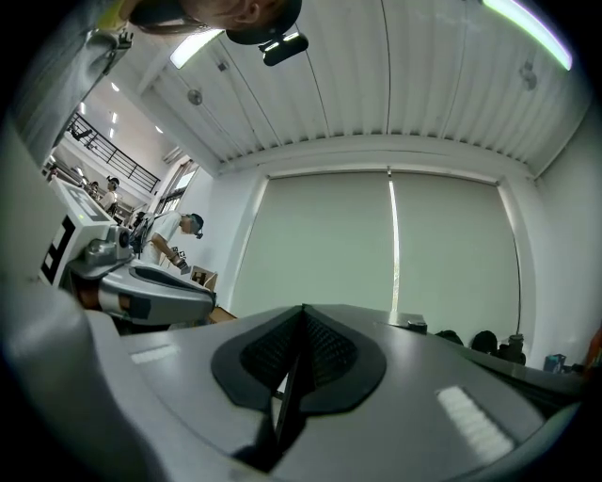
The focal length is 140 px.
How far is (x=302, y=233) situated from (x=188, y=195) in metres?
3.036

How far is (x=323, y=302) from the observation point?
1264 mm

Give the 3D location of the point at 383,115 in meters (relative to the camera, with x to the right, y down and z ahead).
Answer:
(0.939, -1.415, 1.196)

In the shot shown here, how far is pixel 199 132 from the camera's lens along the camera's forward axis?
1.744 metres

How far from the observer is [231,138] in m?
1.898

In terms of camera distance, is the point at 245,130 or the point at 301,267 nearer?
the point at 301,267

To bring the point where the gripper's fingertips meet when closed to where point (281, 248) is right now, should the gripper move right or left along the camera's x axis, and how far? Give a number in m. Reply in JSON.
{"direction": "left", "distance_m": 0.225}

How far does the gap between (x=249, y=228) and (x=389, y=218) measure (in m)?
1.724

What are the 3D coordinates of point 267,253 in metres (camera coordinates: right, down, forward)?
(-0.408, 0.188, 1.653)

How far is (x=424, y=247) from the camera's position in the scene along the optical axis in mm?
1124

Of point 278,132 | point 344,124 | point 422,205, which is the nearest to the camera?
point 422,205

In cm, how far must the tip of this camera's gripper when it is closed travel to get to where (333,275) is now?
129.8

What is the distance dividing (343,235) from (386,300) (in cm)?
74.3

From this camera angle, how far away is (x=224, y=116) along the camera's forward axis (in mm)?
1501

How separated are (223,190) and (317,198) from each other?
64.74 inches

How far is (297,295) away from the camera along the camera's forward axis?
53.80 inches

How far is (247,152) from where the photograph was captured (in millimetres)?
2159

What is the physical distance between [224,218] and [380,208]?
2028mm

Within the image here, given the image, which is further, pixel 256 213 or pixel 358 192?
pixel 256 213

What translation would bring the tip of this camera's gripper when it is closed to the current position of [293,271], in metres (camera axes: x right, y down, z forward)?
(-0.087, 0.303, 1.366)

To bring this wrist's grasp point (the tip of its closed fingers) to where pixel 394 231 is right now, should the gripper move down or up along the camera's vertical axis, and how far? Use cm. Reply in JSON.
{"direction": "up", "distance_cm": 12.1}

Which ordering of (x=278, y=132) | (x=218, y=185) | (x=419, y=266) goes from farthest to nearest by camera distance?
(x=218, y=185), (x=278, y=132), (x=419, y=266)

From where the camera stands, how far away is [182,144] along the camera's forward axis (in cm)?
167.8

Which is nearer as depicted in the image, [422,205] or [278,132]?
[422,205]

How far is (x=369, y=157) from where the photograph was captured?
1532mm

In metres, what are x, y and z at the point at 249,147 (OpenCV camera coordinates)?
(-0.865, -1.503, 2.045)

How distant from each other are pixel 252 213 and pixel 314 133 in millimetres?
1402
